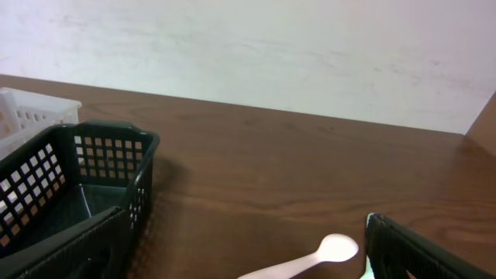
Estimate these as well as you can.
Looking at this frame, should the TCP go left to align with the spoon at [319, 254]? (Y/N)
N.

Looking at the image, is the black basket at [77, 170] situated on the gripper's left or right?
left

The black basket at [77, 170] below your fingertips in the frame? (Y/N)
N.

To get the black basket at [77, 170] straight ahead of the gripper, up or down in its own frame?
down

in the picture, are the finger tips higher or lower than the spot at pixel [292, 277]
Higher.

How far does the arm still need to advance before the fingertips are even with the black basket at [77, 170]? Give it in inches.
7.8

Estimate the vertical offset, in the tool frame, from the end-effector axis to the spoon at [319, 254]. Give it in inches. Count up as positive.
-6.6

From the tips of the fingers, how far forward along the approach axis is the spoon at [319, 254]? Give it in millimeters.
134

